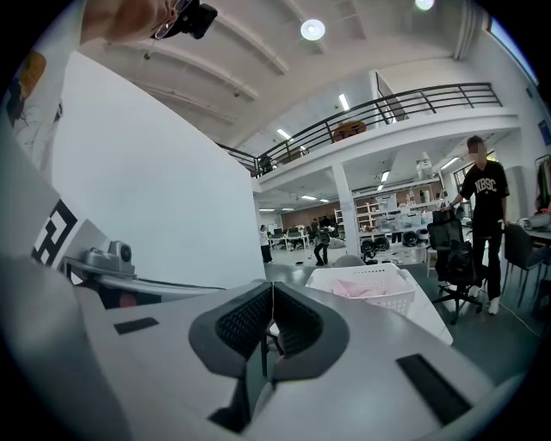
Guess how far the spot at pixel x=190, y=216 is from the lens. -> The spot at pixel x=190, y=216 appears at a camera distance of 1068 mm.
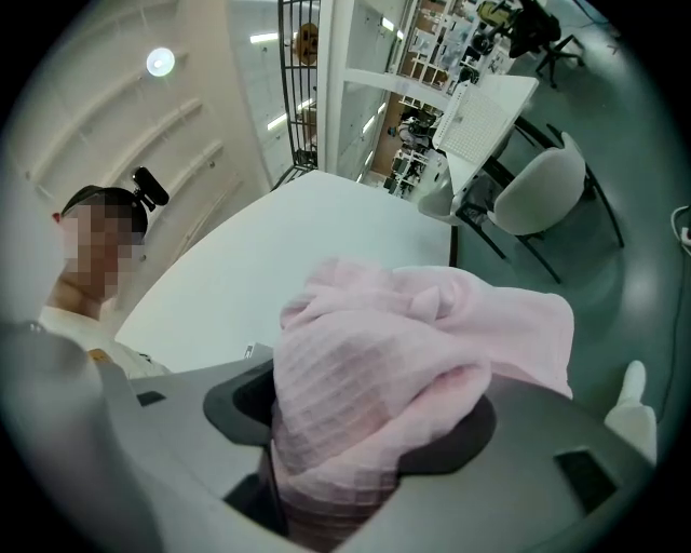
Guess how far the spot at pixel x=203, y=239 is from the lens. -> The spot at pixel x=203, y=239 appears at a camera distance of 1454 mm.
